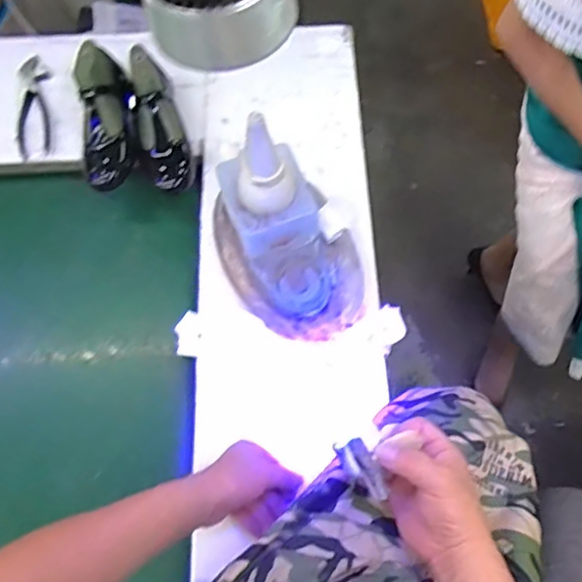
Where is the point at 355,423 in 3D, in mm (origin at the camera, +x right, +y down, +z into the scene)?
(83, 168, 732)

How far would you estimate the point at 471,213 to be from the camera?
1614mm

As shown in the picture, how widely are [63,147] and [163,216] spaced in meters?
0.20

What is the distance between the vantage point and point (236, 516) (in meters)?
0.68

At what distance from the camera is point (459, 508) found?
0.48 meters

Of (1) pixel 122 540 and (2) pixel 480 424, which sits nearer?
(1) pixel 122 540

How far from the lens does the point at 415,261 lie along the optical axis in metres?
1.64

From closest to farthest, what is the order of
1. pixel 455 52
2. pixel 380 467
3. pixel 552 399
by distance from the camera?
1. pixel 380 467
2. pixel 552 399
3. pixel 455 52

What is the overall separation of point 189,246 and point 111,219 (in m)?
0.13

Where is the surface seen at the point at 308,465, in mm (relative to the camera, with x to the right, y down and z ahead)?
(23, 215, 722)

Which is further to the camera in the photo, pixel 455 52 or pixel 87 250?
pixel 455 52

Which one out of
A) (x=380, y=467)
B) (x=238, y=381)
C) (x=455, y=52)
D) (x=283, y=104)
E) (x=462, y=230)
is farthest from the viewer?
(x=455, y=52)

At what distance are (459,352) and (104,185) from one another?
104.8 cm

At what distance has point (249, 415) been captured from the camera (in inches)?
29.32

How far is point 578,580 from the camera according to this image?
568 mm

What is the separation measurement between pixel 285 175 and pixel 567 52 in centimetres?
33.4

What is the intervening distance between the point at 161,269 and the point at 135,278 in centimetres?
4.5

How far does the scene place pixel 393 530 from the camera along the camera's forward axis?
1.828ft

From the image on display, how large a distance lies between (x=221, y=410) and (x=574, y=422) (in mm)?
1071

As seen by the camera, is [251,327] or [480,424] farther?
[251,327]

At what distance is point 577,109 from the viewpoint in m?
0.66

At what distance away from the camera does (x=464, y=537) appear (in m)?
0.47

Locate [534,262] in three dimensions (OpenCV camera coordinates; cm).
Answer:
(40.0, -4.7, 91.5)
